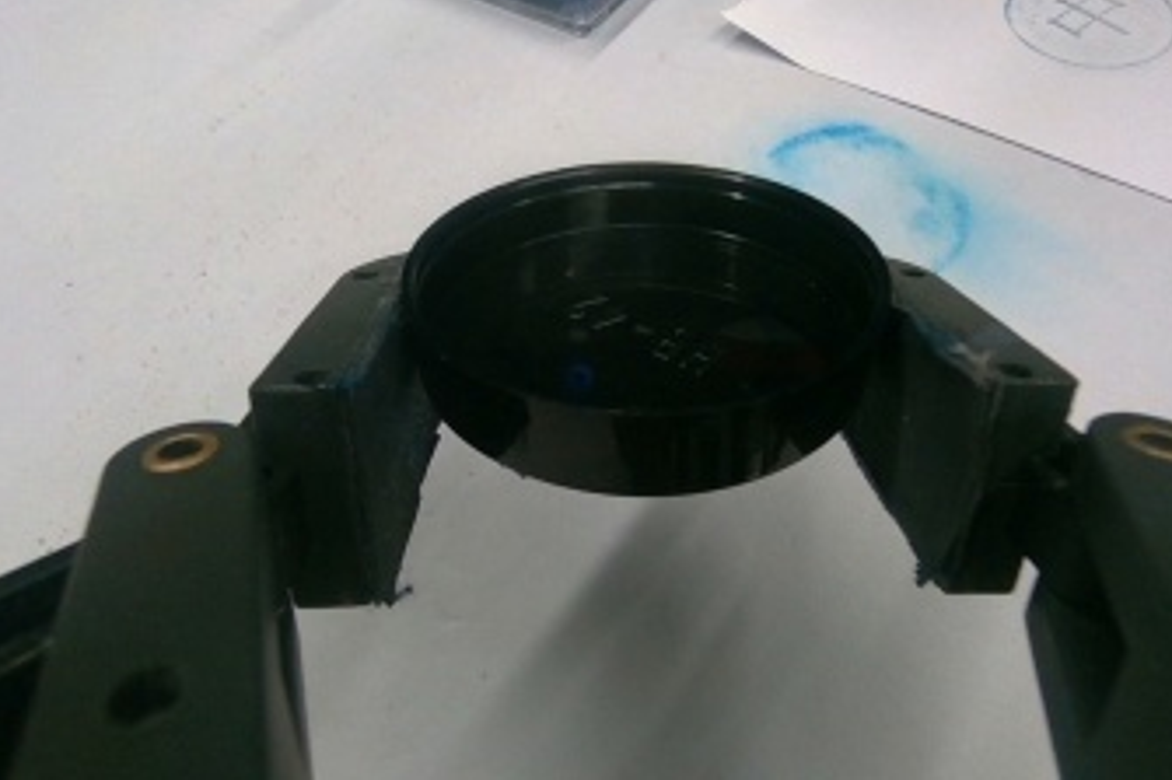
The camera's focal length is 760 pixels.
### open gripper how much for the round black cap at pixel (x=648, y=337)?
4.9cm

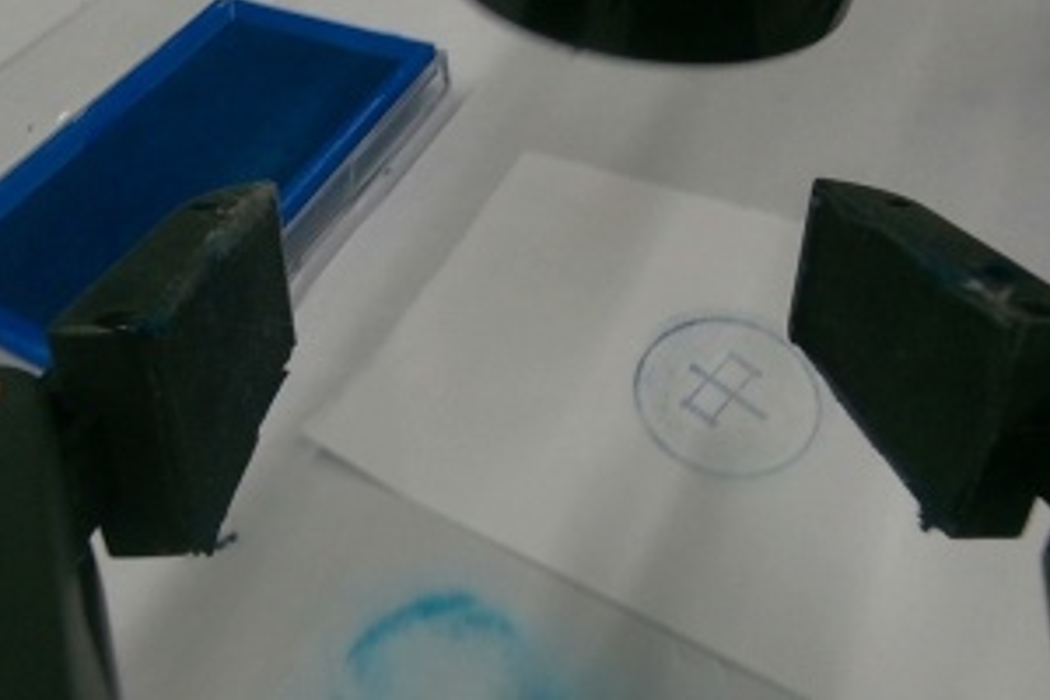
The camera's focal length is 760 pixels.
### open gripper how much for the round blue imprint at pixel (x=722, y=393)?
3.9cm

